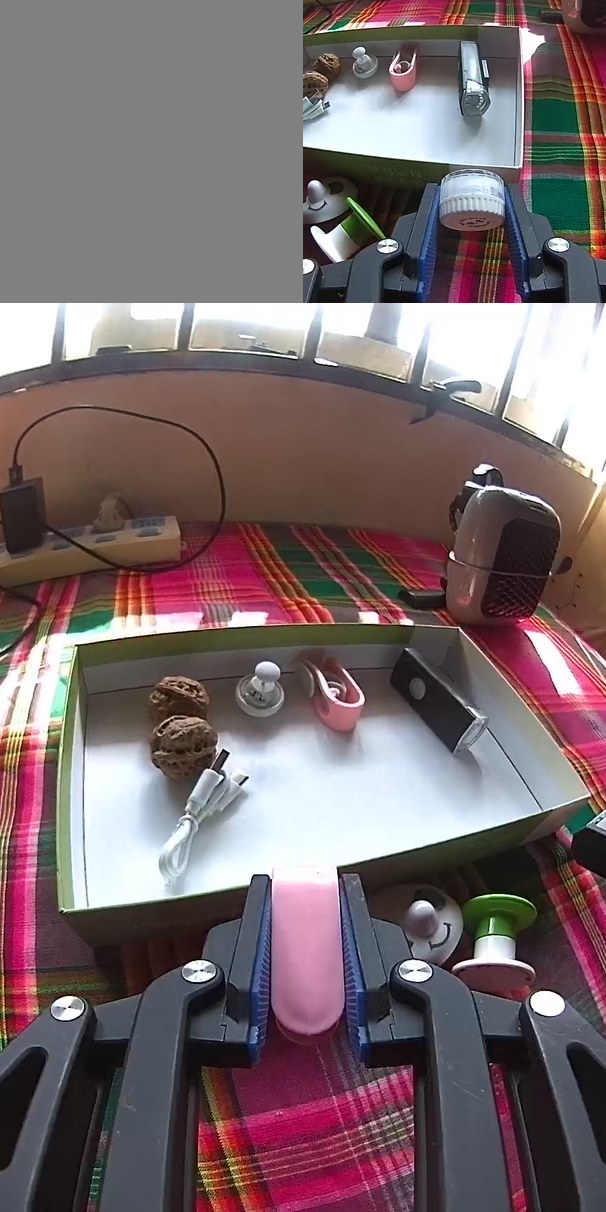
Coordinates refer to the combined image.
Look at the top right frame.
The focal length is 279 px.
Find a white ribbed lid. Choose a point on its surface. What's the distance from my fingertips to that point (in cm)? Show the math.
Where the fingertips would meet: at (471, 199), depth ≈ 12.9 cm
White ribbed lid: at (472, 200), depth ≈ 10.2 cm
Ahead = object depth - fingertip depth = 10.2 - 12.9 = -2.7 cm
Right of the fingertips ≈ 0.0 cm
Down from the fingertips ≈ -0.7 cm
Total distance = sqrt(ahead^2 + right^2 + down^2) = sqrt((-2.7)^2 + 0.0^2 + (-0.7)^2) = 2.8 cm
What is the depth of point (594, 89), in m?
0.228
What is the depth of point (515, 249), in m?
0.083
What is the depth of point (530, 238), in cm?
8.2
